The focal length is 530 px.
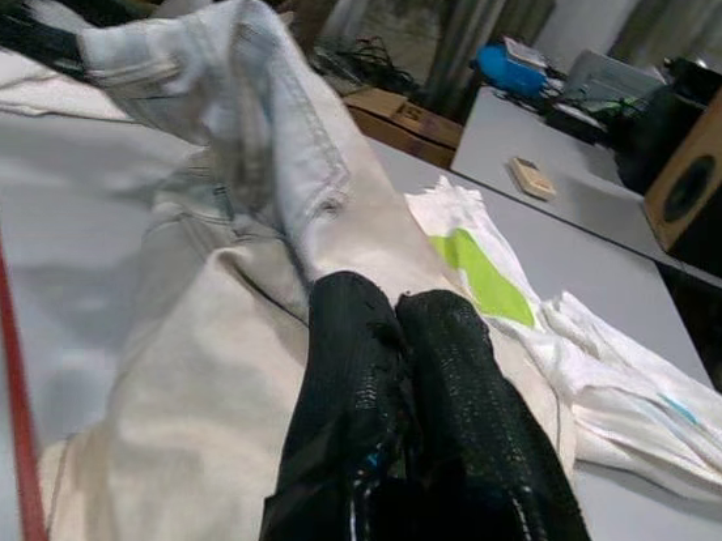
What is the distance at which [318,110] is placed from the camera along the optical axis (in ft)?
1.044

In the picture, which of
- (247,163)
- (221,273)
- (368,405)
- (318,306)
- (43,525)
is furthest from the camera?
(247,163)

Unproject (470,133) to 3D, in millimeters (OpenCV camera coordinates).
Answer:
(209, -264, 1013)

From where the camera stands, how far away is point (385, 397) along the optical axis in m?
0.064

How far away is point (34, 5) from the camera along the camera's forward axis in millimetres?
326

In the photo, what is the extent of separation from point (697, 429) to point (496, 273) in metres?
0.219

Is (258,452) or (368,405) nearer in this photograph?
(368,405)

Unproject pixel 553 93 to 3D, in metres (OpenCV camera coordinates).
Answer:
(0.541, -0.499, 1.476)

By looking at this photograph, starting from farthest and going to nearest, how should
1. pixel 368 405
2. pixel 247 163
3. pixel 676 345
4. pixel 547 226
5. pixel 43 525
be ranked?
1. pixel 547 226
2. pixel 676 345
3. pixel 247 163
4. pixel 43 525
5. pixel 368 405

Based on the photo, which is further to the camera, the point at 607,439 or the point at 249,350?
the point at 607,439

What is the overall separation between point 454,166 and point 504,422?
2.610 ft

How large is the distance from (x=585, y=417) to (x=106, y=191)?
440 mm

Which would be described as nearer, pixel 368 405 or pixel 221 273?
pixel 368 405

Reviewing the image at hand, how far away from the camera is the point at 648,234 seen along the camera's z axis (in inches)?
34.51

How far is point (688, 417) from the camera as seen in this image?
0.419m

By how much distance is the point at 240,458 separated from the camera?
0.253 meters

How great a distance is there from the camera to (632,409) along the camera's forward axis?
1.332 feet

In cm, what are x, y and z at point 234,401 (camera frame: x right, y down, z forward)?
(-6.4, 6.6, 26.8)

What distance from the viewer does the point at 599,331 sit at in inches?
21.31

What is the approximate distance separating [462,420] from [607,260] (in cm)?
75.0

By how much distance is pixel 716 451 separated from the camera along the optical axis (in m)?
0.405

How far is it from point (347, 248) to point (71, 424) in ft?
0.588
